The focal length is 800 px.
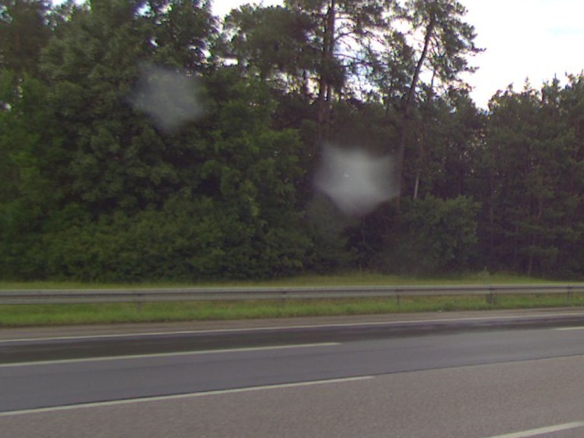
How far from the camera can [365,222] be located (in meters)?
44.6

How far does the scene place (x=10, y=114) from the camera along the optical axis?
33.0 meters

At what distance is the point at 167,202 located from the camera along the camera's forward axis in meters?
32.8

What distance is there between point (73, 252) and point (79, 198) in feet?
16.6

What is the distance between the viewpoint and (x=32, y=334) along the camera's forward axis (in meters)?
16.9

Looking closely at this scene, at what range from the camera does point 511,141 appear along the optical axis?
44.8 m

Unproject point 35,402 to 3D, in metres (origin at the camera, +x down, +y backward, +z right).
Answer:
(1.82, -8.77, -2.56)

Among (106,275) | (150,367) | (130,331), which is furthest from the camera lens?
(106,275)

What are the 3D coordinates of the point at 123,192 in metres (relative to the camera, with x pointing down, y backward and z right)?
(-0.96, -32.85, -6.33)

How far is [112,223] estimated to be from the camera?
32.0m

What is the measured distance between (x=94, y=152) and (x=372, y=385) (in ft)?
82.9

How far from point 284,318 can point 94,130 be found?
1571 centimetres

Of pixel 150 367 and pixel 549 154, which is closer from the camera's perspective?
pixel 150 367

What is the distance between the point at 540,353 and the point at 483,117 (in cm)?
4651

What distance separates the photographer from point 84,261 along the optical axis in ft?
102

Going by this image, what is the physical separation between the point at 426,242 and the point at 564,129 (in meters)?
12.5

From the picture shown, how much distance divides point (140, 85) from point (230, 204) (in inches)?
219

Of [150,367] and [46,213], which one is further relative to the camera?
[46,213]

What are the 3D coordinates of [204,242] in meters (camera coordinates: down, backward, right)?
(0.90, -32.44, -3.26)

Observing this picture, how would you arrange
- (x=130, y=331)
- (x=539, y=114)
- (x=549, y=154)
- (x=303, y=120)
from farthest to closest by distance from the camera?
(x=539, y=114) → (x=549, y=154) → (x=303, y=120) → (x=130, y=331)

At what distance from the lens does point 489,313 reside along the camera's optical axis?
73.4 feet

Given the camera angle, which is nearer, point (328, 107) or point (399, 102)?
point (328, 107)

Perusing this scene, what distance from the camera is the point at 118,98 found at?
33018 mm
